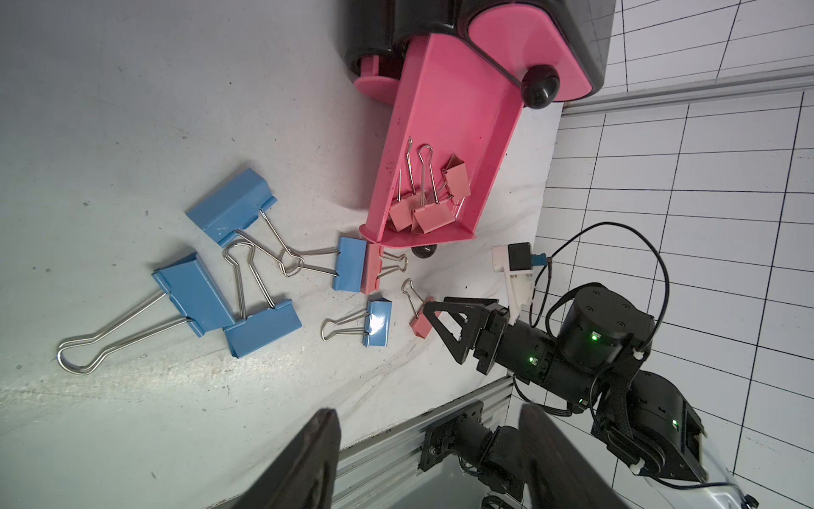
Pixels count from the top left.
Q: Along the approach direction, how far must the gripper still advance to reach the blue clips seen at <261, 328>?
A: It's 0.119 meters.
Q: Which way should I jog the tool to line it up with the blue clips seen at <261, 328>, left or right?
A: Pretty sure it's left.
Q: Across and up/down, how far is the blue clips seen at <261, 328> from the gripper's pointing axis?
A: You'd move 0.127 meters to the left and 0.066 meters down.
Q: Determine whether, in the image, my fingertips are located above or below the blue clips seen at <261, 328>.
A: In the image, the fingertips are below the blue clips seen at <261, 328>.
